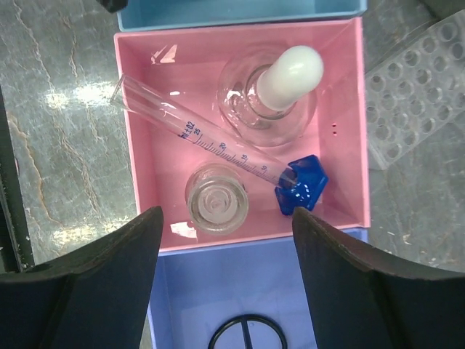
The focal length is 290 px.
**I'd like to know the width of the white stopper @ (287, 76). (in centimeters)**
2.5

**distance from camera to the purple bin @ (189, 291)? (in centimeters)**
27.6

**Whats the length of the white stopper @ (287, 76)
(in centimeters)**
4.5

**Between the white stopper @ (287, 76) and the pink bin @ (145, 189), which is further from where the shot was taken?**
pink bin

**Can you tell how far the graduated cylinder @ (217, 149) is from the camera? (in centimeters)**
20.3

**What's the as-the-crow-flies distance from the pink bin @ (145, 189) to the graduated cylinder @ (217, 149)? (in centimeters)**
6.4

